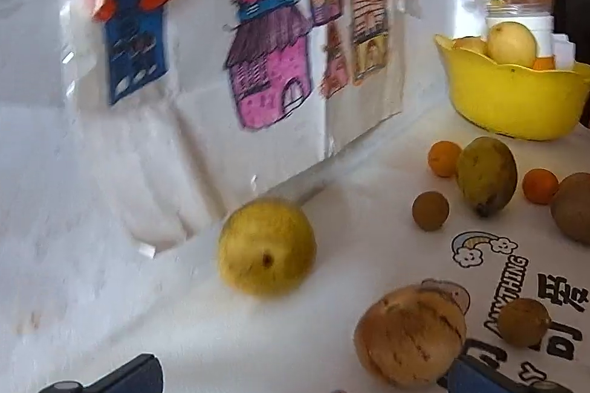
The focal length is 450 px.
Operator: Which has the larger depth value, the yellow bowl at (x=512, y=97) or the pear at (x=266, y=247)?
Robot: yellow bowl
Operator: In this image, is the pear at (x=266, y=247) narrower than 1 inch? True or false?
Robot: False
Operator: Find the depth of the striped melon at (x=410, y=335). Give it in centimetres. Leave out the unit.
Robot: 17.6
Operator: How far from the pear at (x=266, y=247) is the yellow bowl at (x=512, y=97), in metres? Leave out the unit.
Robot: 0.358
